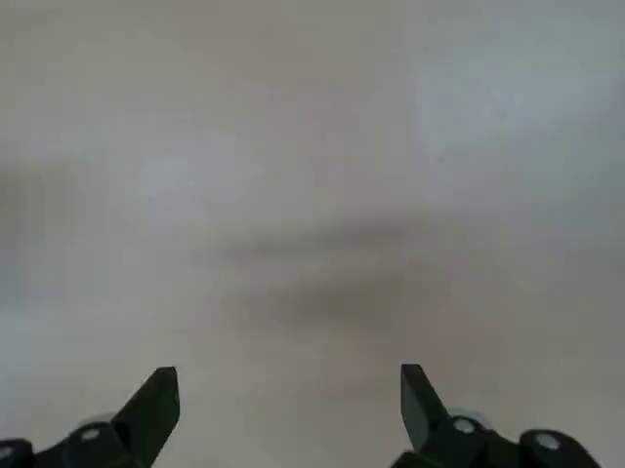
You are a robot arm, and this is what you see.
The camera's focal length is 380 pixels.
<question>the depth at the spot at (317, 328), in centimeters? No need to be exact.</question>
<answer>~46cm</answer>
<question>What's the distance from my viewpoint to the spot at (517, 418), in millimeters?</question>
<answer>~412mm</answer>
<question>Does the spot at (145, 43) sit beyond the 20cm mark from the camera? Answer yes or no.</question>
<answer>yes</answer>
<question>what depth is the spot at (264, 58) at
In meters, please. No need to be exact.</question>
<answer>~0.42m</answer>
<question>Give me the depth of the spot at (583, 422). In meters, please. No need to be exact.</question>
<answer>~0.39m</answer>
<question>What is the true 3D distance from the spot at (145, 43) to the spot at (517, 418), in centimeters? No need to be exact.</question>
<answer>~62cm</answer>
